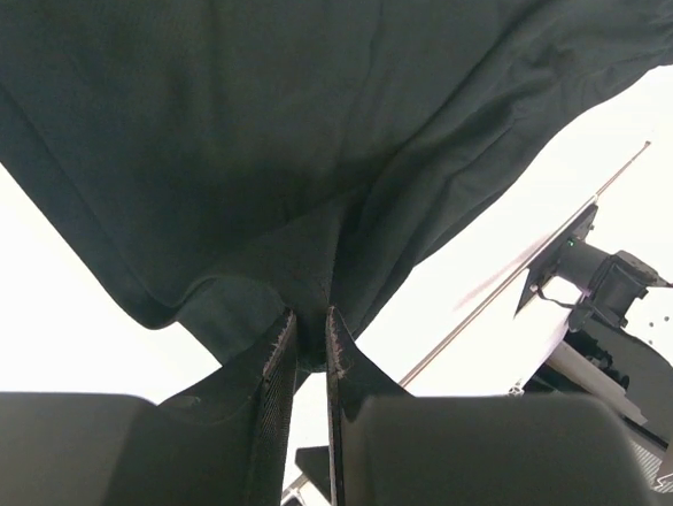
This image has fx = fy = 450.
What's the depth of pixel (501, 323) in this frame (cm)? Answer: Somewhere near 66.3 centimeters.
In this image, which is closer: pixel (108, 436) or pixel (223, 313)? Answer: Pixel (108, 436) is nearer the lens.
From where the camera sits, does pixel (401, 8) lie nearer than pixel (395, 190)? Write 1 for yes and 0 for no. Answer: 1
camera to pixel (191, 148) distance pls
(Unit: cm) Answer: I'd estimate 17.8 centimeters.
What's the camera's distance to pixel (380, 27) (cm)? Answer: Looks like 22.2 centimeters.
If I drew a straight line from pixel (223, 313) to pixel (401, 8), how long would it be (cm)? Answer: Straight line: 17.2 centimeters.
